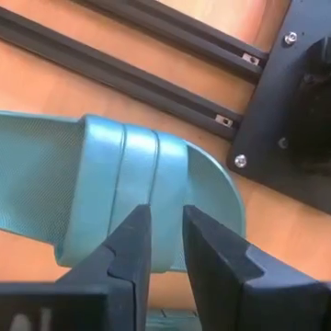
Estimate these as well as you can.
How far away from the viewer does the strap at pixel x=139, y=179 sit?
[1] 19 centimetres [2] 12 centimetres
[1] 19 centimetres
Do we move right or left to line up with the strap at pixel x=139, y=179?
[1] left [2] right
[1] left
